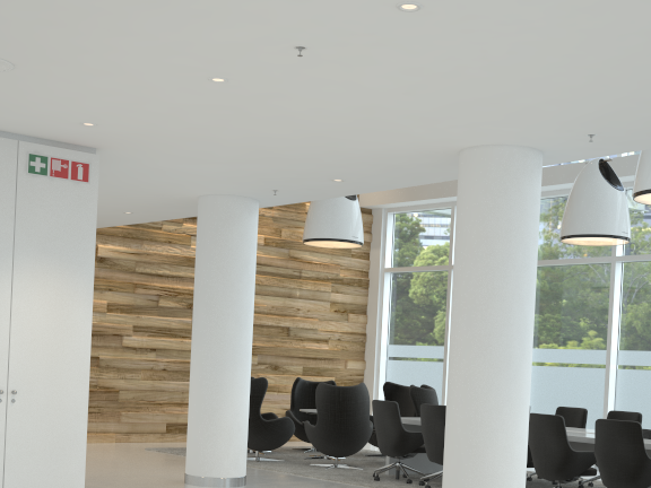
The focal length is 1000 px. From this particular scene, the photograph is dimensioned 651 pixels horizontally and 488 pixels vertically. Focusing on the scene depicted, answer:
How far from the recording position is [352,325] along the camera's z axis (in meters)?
18.3

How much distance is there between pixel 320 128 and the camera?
25.0 feet

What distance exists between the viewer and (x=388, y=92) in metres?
6.58

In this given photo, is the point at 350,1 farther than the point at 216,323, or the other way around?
the point at 216,323

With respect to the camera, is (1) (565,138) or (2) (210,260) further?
(2) (210,260)

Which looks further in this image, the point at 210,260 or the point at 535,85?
the point at 210,260

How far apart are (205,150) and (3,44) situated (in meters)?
2.78

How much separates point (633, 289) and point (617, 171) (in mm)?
1761

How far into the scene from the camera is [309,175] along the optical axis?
31.1 feet

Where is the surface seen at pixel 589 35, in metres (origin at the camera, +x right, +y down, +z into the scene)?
(1.36, -1.06, 5.34)

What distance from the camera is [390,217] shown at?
61.2 feet

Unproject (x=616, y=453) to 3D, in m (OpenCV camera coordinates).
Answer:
(2.74, 1.96, 9.26)

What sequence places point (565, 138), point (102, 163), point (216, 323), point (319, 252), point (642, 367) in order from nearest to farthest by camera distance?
point (565, 138), point (102, 163), point (216, 323), point (642, 367), point (319, 252)

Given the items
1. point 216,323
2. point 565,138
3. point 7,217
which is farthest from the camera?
point 216,323

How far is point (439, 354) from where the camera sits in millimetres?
17531

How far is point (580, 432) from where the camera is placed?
1123cm

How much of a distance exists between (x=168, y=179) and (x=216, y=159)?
1199mm

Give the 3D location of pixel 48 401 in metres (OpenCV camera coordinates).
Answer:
(-2.32, 1.31, 8.27)

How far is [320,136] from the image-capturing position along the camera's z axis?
25.9ft

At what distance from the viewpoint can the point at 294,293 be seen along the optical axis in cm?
1755

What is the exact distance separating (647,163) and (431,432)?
12.3 ft

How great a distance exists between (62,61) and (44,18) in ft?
2.52

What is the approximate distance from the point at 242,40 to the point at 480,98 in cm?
173
